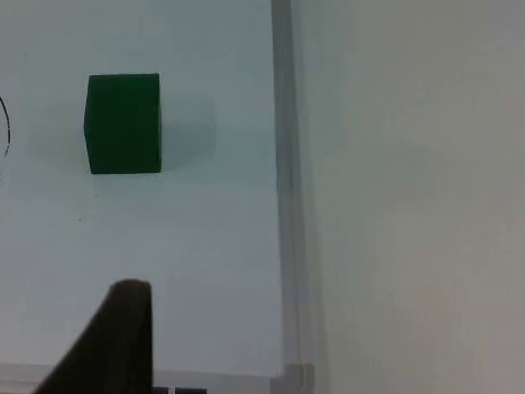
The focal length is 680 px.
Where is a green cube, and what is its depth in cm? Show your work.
Location: (122, 121)
Endpoints: (121, 74), (123, 173)
Span in the image = sqrt((123 - 121)**2 + (173 - 74)**2) = 99 px
Physical span ~ 6.7 cm
Distance from the camera = focal length * physical span / span in the image = 680 * 6.7 / 99 = 46.0 cm
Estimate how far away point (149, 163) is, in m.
0.462
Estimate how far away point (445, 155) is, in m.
0.475
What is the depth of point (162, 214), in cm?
44.7
